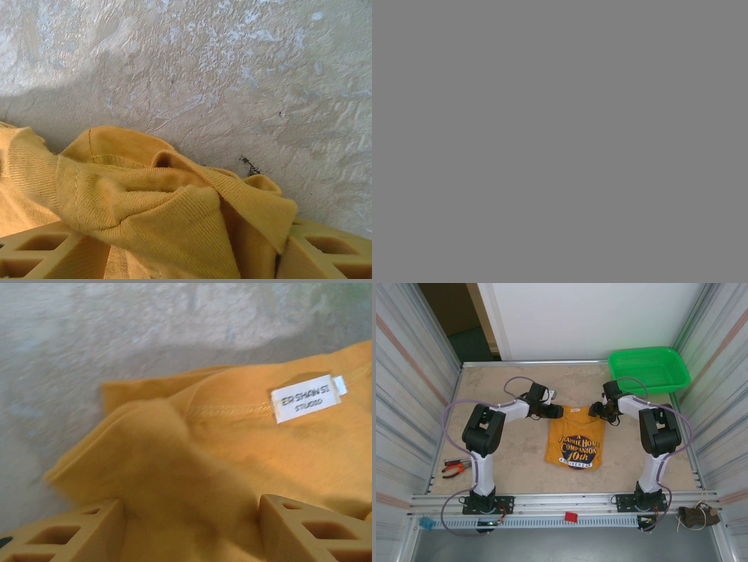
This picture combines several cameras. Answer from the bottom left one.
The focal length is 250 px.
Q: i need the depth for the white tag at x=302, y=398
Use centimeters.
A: 12.7 cm
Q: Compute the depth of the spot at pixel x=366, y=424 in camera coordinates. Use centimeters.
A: 14.6 cm
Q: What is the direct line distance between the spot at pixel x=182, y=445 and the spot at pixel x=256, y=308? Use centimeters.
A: 10.5 cm
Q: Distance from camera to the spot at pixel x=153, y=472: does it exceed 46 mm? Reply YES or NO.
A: YES
